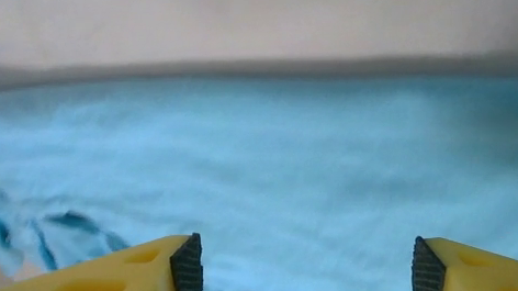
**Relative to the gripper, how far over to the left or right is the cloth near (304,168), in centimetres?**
0.1 centimeters left.

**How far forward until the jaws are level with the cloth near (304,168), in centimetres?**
4.7 centimeters.

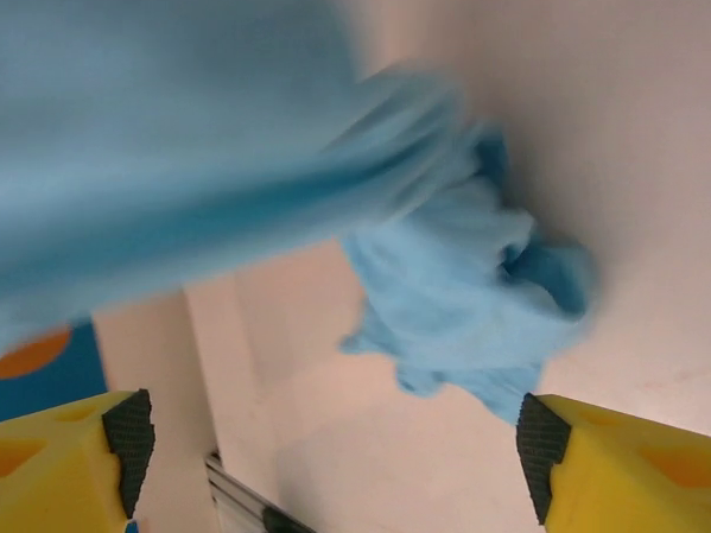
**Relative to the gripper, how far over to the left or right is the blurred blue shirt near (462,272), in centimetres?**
6.2 centimeters right.

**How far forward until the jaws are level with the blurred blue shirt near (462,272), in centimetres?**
12.9 centimeters.

